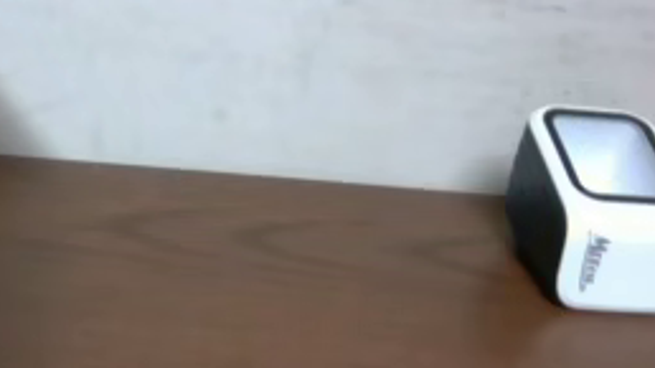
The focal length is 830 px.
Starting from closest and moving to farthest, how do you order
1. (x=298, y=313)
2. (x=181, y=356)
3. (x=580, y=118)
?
1. (x=181, y=356)
2. (x=298, y=313)
3. (x=580, y=118)

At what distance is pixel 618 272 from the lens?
1.633 ft

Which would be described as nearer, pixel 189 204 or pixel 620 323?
pixel 620 323

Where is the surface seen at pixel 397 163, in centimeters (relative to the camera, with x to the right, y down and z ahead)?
(4.8, -1.3, 62.4)

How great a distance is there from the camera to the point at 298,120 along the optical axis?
597mm

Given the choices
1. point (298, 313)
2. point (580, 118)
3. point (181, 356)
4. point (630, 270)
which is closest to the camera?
point (181, 356)

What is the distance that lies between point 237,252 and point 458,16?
8.60 inches

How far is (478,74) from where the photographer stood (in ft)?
1.983

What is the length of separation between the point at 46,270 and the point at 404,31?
28.6 centimetres

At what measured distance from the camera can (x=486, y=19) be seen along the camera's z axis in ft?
1.931

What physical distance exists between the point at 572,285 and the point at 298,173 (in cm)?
21.0

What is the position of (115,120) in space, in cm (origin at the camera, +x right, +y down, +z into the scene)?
(-15.0, -4.5, 57.5)

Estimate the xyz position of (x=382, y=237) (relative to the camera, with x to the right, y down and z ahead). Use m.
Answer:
(0.034, 0.036, 0.562)

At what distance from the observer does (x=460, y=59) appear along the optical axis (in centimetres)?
59.7

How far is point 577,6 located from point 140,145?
30.7 cm

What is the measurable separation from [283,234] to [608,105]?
0.255 m

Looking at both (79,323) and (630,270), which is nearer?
(79,323)

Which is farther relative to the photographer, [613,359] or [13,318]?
[613,359]

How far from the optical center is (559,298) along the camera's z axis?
20.01 inches

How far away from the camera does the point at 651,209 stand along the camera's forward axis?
0.495 meters

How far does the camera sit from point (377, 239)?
0.556 metres

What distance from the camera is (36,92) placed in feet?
1.820

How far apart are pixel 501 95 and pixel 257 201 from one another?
7.29 inches
